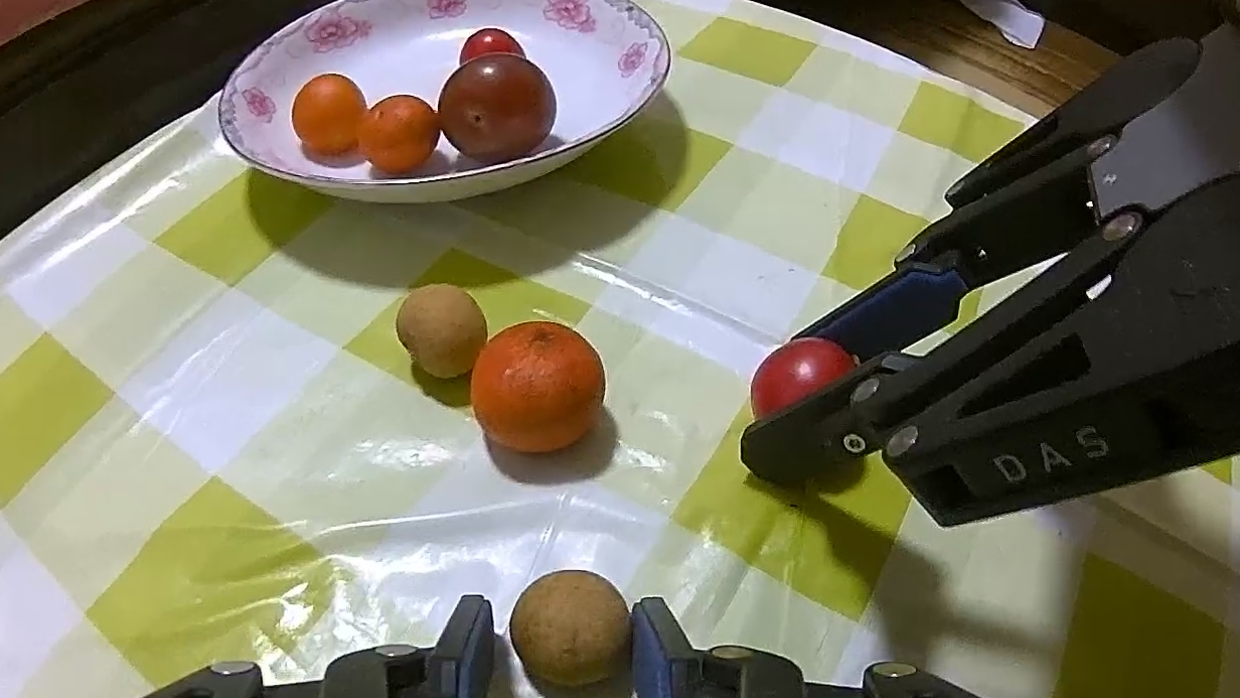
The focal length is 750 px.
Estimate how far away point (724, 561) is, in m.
0.176
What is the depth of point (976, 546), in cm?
17.3
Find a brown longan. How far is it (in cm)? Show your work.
Pixel: (570, 626)
Edges: (569, 570), (569, 686)
Size in the image = 686 − 570 = 116 px
Real size ≈ 2.4 cm
Distance = focal length × real size ÷ size in the image = 750 × 2.4 ÷ 116 = 15.5 cm
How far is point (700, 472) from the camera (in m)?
0.192
